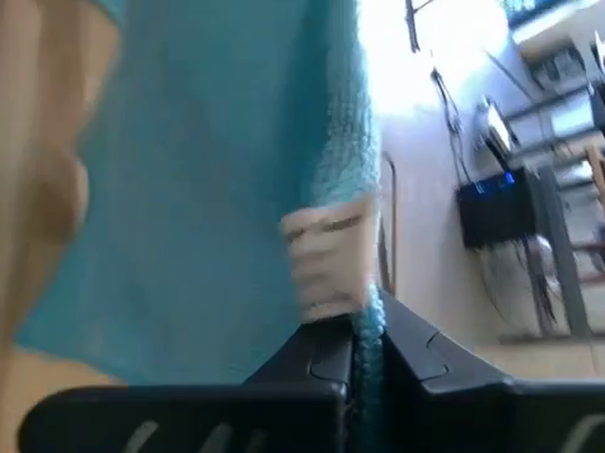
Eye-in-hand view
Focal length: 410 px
Query: What is the distance between the camera and the pale sewn label near 331,258? Reply in plain English.
Result: From the viewpoint of this photo, the pale sewn label near 331,258 is 0.3 feet away.
Query: What is the depth value of point 448,362? Reply in plain English.
Result: Looking through the camera, point 448,362 is about 0.2 feet away.
Query: Depth reading at point 568,267? Reply in plain English.
Result: From the lens, point 568,267 is about 8.8 feet away.
Query: is the camera less than 0.4 feet away from point 388,428
(yes/no)
Result: Yes
Query: Work out how far point 426,190 is from the camera's viewpoint. Reply in plain English.
Result: From the look of it, point 426,190 is 9.2 feet from the camera.
Query: Give me the depth of point 521,269. Reply in plain English.
Result: The estimated depth of point 521,269 from the camera is 10.4 feet.
